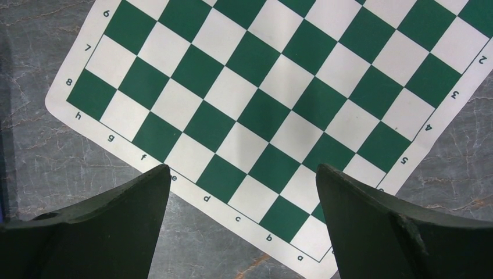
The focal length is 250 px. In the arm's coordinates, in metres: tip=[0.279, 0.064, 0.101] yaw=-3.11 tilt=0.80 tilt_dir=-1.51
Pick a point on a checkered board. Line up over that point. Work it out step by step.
Checkered board: pixel (240, 90)
Going straight down, the gripper lands at: (247, 149)
Gap right in the image: about -0.006 m
Gap up in the image: about 0.055 m
Image right, in the arm's axes = (cos(yaw), sin(yaw)) = (cos(-3.11), sin(-3.11)) = (-1.000, -0.032)
Image up, in the arm's axes = (-sin(yaw), cos(yaw)) = (0.032, -1.000)
Move = gap right * image right + gap up * image up = -0.006 * (-1.000, -0.032) + 0.055 * (0.032, -1.000) = (0.008, -0.055) m
Goal = tip + move = (0.279, 0.064) + (0.008, -0.055) = (0.287, 0.009) m
Length of the move = sqrt(0.008^2 + (-0.055)^2) = 0.056 m
Lined up before the move (within 0.02 m)? 0.056 >= 0.02, so no
